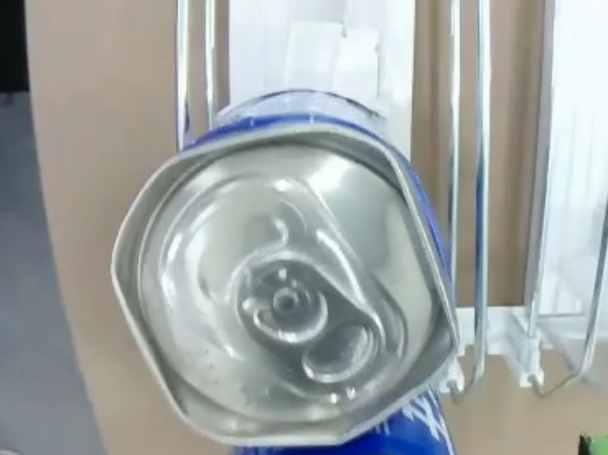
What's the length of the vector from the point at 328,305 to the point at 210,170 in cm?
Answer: The point at 328,305 and the point at 210,170 are 3 centimeters apart.
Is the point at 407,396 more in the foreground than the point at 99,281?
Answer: yes
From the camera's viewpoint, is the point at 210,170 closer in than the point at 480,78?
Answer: yes
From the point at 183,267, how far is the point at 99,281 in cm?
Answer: The point at 183,267 and the point at 99,281 are 17 centimeters apart.
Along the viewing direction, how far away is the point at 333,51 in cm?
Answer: The range from the camera to the point at 333,51 is 21 centimeters.
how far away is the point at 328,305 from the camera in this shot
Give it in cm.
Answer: Measured from the camera, the point at 328,305 is 9 centimeters away.
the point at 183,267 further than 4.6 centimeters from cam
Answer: yes
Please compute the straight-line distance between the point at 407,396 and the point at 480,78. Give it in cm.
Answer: The distance of the point at 407,396 from the point at 480,78 is about 15 centimeters.
